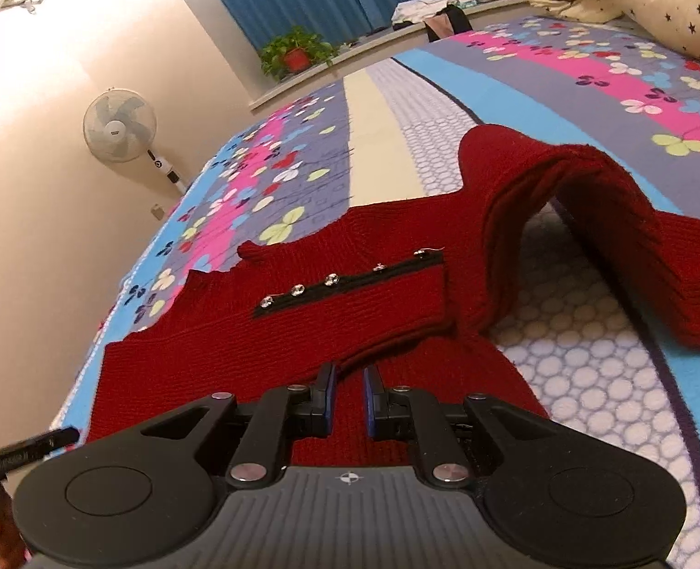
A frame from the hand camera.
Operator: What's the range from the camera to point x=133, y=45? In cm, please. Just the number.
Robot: 135.0
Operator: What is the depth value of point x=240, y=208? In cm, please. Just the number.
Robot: 60.9
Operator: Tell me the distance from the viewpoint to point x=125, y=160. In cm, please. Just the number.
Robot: 156.0
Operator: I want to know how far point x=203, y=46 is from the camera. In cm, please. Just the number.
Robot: 144.3
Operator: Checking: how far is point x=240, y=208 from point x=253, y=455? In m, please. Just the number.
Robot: 0.605
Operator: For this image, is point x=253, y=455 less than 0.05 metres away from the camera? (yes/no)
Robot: No
